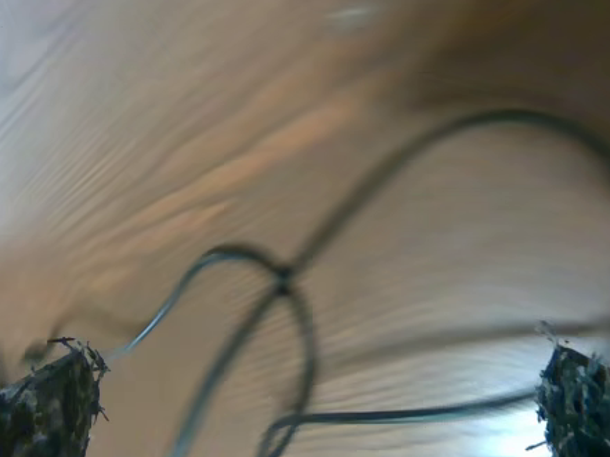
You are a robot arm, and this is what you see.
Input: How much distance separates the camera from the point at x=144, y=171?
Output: ~311 mm
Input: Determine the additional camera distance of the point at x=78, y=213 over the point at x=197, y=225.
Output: ~88 mm
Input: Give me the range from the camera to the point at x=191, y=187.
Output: ~281 mm
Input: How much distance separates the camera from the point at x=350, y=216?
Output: ~214 mm
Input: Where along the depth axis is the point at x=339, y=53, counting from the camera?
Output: ~213 mm
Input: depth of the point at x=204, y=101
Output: ~271 mm
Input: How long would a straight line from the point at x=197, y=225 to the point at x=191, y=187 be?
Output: ~25 mm
